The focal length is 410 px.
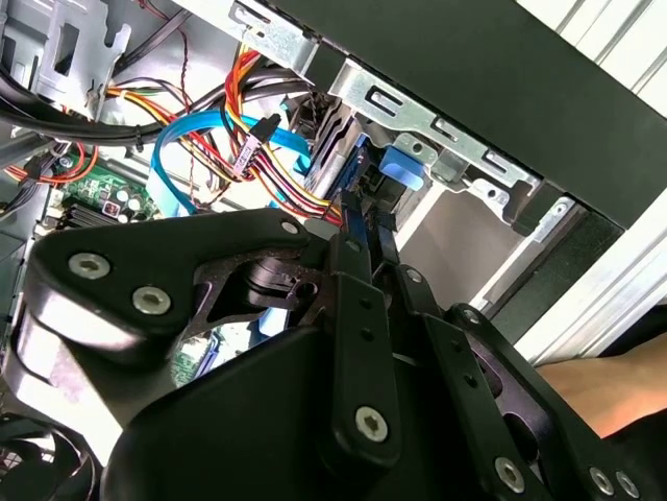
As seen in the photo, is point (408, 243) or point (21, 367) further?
point (408, 243)

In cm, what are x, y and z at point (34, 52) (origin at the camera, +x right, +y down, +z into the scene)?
(-19.1, -12.6, 26.2)

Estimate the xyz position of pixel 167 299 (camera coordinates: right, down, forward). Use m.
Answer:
(-0.028, 0.009, 0.071)

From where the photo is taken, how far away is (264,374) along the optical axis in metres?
0.072

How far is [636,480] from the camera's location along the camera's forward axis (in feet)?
0.268

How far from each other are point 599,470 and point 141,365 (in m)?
0.088

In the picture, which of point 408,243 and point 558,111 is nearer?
point 558,111

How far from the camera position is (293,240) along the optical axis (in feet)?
0.355

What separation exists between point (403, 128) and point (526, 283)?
81 mm

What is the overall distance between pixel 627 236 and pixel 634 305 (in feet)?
0.276

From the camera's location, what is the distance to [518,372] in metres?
0.103

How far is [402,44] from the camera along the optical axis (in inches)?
4.84

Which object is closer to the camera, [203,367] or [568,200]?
[568,200]

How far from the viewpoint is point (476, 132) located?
5.37 inches

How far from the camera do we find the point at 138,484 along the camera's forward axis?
1.96 inches

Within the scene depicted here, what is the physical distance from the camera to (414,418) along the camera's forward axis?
78mm

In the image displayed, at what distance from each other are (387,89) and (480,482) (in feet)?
0.364

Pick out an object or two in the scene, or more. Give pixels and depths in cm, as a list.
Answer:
- disk (353, 184): 16.4 cm
